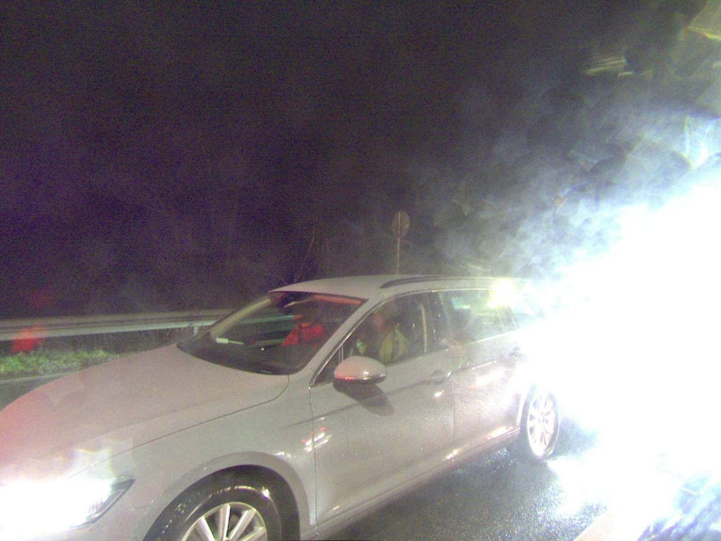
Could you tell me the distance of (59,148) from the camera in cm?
1267

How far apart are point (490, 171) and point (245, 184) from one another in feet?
49.7

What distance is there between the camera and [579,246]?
3056 cm

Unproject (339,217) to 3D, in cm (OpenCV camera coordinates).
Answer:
(-87, -203, 1805)

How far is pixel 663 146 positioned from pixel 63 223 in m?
50.2

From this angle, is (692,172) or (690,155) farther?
(690,155)

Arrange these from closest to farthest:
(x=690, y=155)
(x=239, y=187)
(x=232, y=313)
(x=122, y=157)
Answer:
1. (x=232, y=313)
2. (x=122, y=157)
3. (x=239, y=187)
4. (x=690, y=155)

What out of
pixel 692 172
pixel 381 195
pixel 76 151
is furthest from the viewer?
pixel 692 172

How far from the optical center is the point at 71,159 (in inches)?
554

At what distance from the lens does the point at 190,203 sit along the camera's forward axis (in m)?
17.5

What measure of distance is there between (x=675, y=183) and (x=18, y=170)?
4241 cm

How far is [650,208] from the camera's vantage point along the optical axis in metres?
37.7

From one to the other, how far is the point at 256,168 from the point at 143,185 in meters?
4.05

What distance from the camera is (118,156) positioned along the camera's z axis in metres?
14.1

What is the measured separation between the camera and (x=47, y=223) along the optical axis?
11.3 metres

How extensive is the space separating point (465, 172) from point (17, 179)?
23275mm

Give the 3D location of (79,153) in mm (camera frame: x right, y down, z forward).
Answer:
(-9082, -3635, 13871)

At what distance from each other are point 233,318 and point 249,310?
5.5 inches

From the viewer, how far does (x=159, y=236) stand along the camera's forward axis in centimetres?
1675

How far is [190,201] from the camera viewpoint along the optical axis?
57.4 ft

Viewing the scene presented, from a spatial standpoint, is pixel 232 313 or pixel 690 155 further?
pixel 690 155

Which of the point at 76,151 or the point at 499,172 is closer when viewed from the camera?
the point at 76,151

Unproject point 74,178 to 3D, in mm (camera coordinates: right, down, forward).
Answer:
(-10805, -3327, 16203)
